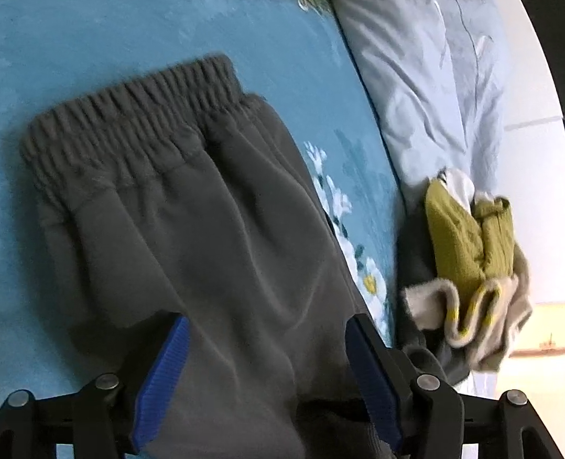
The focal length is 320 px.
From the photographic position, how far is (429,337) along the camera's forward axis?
1.337ft

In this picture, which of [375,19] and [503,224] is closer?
[375,19]

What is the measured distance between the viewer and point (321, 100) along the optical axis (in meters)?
0.347

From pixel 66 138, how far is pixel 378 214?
37.2 centimetres

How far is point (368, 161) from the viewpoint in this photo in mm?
414

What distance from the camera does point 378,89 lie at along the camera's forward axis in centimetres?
43.7

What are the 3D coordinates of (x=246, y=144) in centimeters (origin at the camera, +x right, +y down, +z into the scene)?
(-1.9, -4.6, 16.9)

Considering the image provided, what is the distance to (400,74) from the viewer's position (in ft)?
1.409

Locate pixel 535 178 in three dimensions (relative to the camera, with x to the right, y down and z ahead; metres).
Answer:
(1.171, -0.237, 1.134)

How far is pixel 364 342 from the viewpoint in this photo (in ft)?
0.319

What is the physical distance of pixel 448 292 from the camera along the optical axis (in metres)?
0.371

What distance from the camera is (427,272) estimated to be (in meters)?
0.410

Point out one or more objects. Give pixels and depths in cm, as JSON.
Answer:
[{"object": "grey-blue duvet", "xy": [405, 22], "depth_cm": 39.2}]

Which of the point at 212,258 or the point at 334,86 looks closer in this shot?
the point at 212,258

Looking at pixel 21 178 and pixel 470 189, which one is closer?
pixel 21 178

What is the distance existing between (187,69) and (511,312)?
1.950ft

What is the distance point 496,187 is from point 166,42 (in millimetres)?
1054

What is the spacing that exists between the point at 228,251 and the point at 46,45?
16.6 cm
